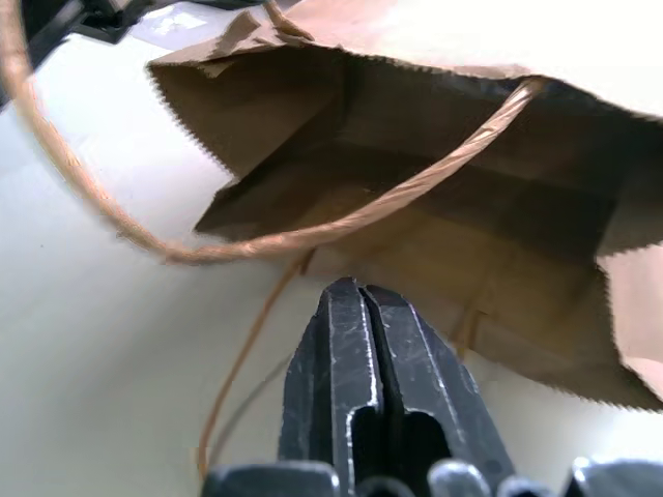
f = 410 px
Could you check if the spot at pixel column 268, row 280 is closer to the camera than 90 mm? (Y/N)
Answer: N
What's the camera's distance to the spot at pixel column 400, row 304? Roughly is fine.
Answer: 77 mm
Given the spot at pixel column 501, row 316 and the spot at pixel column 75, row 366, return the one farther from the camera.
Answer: the spot at pixel column 75, row 366
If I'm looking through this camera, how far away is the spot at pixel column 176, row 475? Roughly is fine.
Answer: 140 mm
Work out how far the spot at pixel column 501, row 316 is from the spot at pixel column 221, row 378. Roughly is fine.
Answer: 111 mm
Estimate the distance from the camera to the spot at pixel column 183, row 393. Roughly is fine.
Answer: 161 mm
